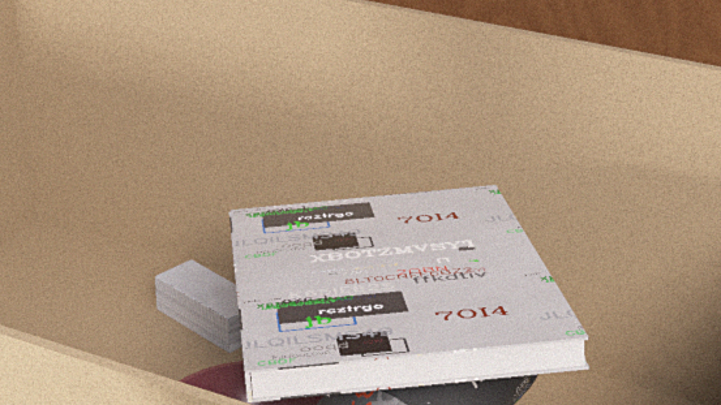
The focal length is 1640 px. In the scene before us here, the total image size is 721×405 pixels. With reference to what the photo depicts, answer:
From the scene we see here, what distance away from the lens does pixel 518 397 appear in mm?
925

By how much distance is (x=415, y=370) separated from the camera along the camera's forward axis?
0.692 m

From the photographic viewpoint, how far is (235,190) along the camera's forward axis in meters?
1.103

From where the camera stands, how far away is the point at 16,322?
107.8 cm

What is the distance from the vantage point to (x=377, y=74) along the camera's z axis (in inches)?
39.77

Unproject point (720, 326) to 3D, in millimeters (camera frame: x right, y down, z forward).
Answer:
(211, 73, 975)

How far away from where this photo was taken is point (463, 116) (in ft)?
3.263

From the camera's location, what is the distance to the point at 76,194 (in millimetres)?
1173

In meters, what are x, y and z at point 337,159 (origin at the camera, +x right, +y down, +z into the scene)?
(-0.015, -0.027, 1.052)

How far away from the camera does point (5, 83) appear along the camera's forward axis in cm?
113.2

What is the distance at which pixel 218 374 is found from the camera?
3.157 feet

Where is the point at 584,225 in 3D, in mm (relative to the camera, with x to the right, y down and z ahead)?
(134, 14, 988)

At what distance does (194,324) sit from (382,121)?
183mm
